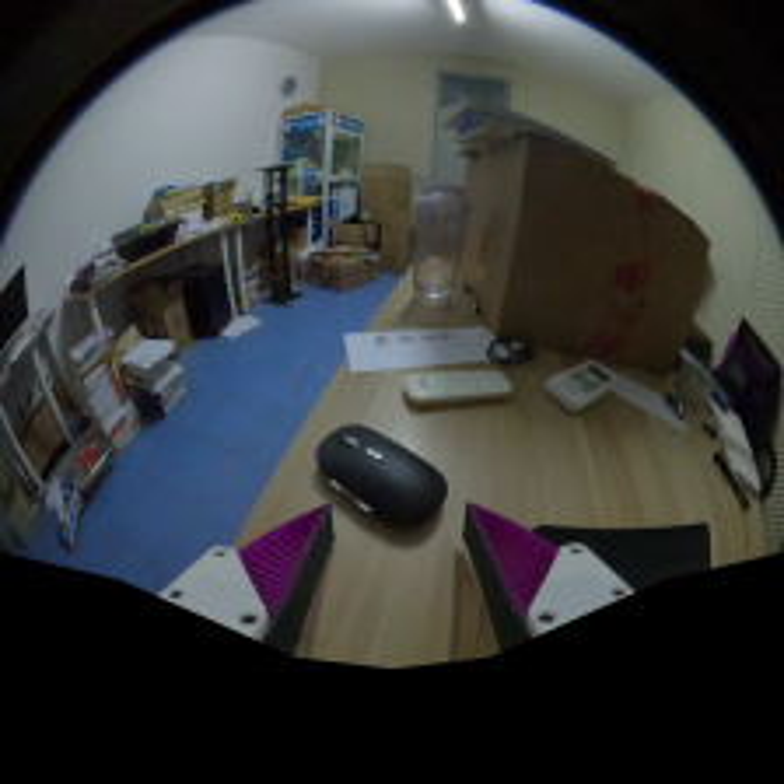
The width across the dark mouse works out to 2.1 in.
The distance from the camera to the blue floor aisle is 37.8 in.
